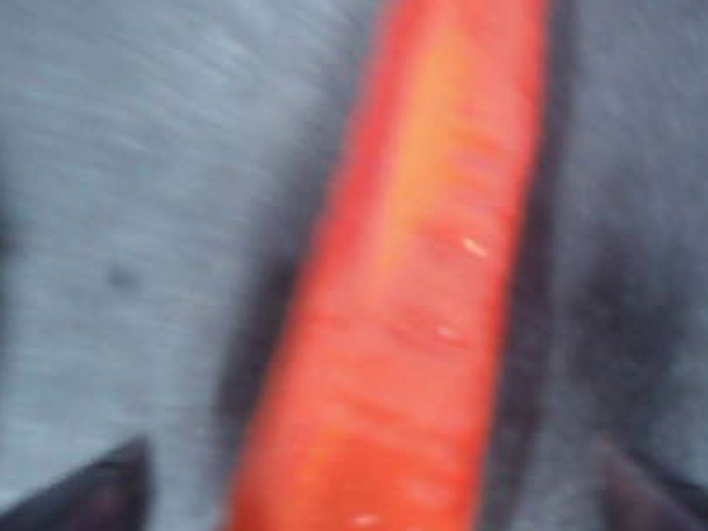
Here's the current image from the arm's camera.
Prompt: What's the depth of the carrot at (389, 341) in this frame (centimeters)? Number only.
Response: 11.7

Prompt: Which is more close to camera, the surface at (20, 142) or the surface at (515, 187)?
Response: surface at (515, 187)

Prompt: What's the depth of the surface at (190, 2) in this frame (centimeters)? Number only.
Response: 15.8

Prompt: Looking at this photo, what's the depth of the surface at (249, 80) (centimeters)? Number only.
Response: 15.5

Prompt: How far off is the surface at (577, 238) from whoever took this picture (centimeters)? Number only.
Response: 14.3

Prompt: Give the depth of the surface at (54, 455) relative to the camera. (Unit: centimeters) Number only.
Response: 15.5

Prompt: How far is the surface at (547, 430) from me, looking through this camera (centimeters)? Number only.
Response: 14.0

Prompt: dist the surface at (54, 455) to the carrot at (389, 341) (centimeters)? Number only.
Response: 7.8

